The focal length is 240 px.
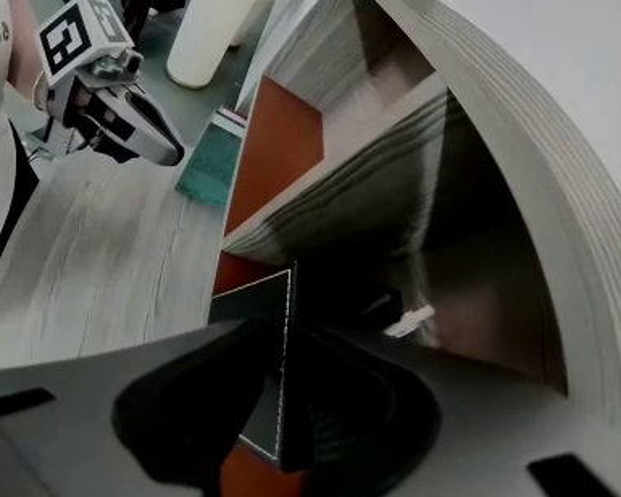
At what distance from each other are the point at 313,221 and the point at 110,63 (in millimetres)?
249

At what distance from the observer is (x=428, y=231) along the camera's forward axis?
0.177m

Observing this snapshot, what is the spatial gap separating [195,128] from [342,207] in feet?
4.174

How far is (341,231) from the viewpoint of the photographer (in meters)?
0.177

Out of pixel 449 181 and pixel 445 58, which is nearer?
pixel 445 58

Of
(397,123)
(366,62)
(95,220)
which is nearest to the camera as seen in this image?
(397,123)

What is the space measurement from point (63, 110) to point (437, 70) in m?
0.301

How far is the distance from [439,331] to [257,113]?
12.78 inches

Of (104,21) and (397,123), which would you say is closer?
(397,123)

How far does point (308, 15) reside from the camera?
0.245 meters

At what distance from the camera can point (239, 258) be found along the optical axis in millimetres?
223

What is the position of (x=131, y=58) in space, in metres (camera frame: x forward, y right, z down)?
(0.161, -0.183, -0.190)

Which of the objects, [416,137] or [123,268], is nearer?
[416,137]

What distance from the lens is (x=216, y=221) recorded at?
22.74 inches

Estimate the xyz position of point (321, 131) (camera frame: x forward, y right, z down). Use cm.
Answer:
(38.4, 2.3, -19.8)

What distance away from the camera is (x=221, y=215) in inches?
23.25

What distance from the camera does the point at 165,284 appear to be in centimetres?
46.2

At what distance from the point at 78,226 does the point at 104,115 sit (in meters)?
0.349

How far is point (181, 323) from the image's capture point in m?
0.465

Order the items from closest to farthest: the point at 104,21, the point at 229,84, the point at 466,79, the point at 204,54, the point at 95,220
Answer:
the point at 466,79, the point at 104,21, the point at 95,220, the point at 204,54, the point at 229,84

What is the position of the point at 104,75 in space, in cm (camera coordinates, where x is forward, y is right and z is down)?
(14.2, -19.3, -15.7)

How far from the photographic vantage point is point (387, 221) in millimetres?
164

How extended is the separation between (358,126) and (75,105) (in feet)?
1.142
